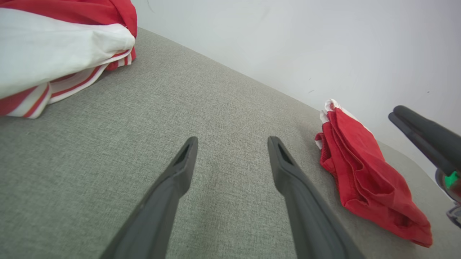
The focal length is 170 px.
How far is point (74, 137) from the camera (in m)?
0.135
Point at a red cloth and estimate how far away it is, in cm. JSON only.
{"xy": [375, 194], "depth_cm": 18.8}
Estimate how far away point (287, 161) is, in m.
0.089
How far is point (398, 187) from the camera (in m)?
0.194
